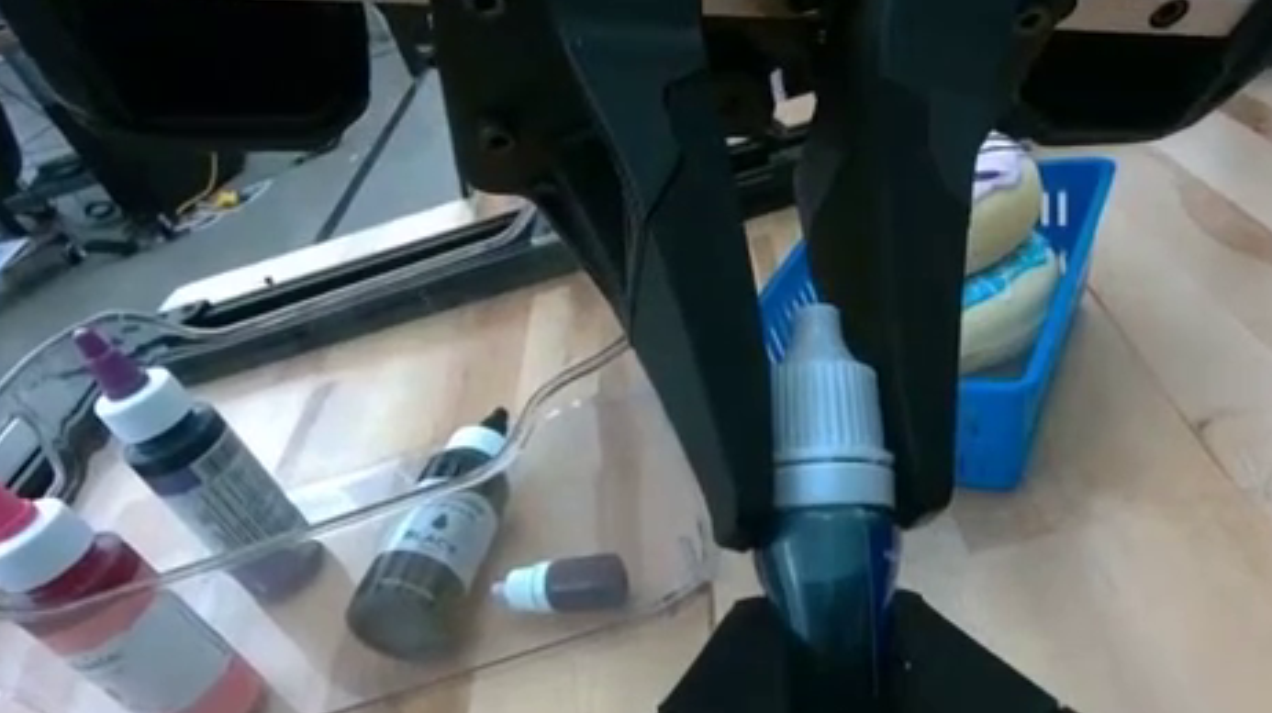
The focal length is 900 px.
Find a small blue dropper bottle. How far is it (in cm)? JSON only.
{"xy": [830, 560], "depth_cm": 9.3}
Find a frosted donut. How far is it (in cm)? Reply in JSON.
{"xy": [1006, 174], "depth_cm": 29.2}
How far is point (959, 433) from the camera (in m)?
0.29
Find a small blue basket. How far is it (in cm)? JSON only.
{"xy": [1000, 400], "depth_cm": 27.3}
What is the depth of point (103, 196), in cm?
376.7
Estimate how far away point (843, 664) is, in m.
0.09
